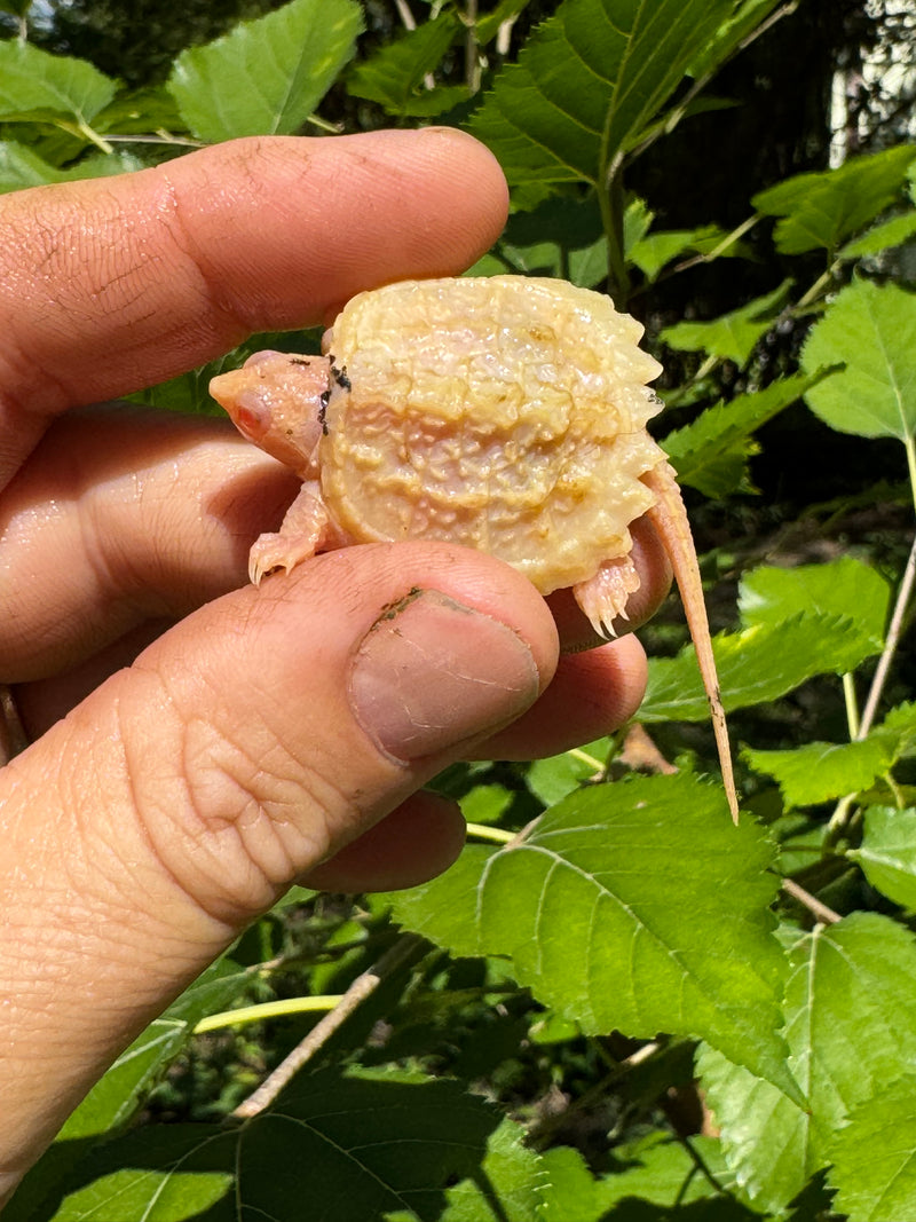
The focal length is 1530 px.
Please estimate how far the twig at <330, 1024> lies from the green leaf at <625, 914>.
Answer:
It comes to 62 millimeters.
When you look at this picture and think about how far things are from the camera, which would you say is nearer, the twig at <330, 1024> or the green leaf at <625, 914>?
Answer:
I'd say the green leaf.
Measure how much further back the point at <567, 359> is relative to the point at <128, 775>.
Answer:
Depth difference is 29 millimeters.
Find the depth of the point at <606, 94>.
Answer:
255 millimeters, roughly.
Between the point at <373, 428> and the point at <128, 775>, how far is it?
Answer:
About 61 millimeters, straight-line.
Let me know the depth of the point at <373, 428>.
Answer:
218 millimeters.
